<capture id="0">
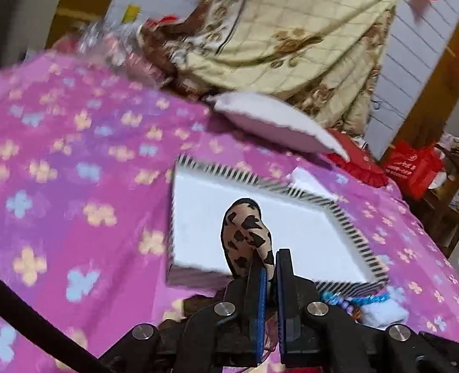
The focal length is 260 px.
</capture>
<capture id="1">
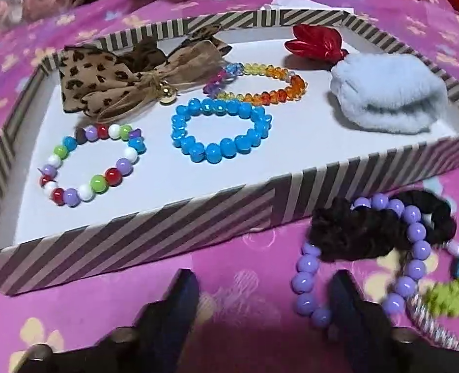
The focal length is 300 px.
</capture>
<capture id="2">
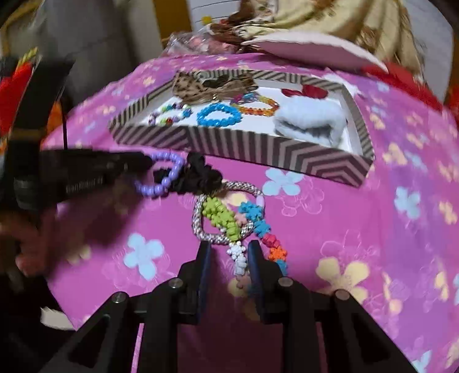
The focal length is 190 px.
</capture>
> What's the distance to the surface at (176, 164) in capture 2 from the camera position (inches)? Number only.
6.6
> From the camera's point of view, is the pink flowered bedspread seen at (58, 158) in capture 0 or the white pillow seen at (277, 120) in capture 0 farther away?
white pillow
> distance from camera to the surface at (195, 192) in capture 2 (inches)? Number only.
6.4
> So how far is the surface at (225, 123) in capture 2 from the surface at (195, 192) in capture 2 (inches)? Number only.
4.3
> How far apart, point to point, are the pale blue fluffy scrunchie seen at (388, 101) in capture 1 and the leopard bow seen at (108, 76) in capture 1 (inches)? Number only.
7.4
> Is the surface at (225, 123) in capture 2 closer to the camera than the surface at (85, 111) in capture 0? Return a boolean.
true
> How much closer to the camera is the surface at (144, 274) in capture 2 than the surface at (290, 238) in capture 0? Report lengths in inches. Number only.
11.2
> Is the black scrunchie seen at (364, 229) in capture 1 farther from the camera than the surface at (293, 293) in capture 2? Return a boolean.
true
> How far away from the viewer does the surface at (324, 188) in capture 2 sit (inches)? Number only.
6.1
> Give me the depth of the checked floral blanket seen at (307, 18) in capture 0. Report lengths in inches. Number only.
36.4
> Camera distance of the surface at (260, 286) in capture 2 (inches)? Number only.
2.9
